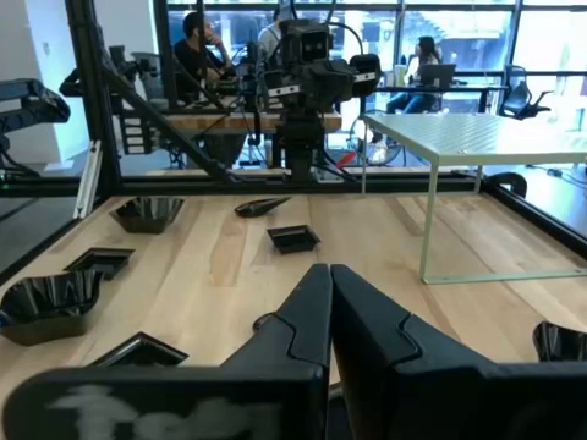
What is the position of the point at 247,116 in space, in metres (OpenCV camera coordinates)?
(-0.193, -0.437, 1.686)

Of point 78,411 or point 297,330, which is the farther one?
point 297,330

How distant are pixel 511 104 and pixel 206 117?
3.974 metres

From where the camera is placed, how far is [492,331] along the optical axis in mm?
378

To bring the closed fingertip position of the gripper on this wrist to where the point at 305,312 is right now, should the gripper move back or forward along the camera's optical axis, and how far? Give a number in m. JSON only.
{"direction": "back", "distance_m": 0.033}

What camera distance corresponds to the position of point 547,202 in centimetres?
324.4

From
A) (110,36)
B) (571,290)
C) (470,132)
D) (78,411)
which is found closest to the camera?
(78,411)

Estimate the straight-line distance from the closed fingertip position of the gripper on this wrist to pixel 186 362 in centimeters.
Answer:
27.8

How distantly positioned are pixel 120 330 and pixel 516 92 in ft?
16.311

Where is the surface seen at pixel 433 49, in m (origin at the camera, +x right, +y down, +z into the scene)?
(1.419, -1.727, 3.973)

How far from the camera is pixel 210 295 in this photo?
44.2cm

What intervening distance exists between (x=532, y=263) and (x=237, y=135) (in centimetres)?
144.2

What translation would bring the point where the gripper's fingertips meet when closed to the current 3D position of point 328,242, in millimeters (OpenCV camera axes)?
(37, 14, 454)

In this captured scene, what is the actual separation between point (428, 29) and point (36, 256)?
4.551 meters

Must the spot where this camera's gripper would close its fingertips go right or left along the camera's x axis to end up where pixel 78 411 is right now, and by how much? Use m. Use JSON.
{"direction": "left", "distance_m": 0.032}

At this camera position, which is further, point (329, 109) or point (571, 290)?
point (329, 109)

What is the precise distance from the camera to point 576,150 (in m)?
0.414

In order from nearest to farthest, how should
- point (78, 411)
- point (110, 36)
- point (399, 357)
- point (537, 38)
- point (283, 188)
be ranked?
point (78, 411), point (399, 357), point (283, 188), point (110, 36), point (537, 38)

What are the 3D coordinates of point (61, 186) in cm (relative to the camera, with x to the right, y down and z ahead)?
(-45.0, -6.5, 77.6)

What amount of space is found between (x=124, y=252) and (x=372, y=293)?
1.590 ft

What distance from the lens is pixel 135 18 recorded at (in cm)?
365.8

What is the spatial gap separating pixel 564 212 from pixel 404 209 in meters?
3.049

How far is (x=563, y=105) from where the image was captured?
170.86 inches

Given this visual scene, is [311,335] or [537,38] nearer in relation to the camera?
[311,335]

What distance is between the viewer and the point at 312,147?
2.440 feet

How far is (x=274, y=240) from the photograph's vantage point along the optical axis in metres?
0.552

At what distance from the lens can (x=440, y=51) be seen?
13.843 feet
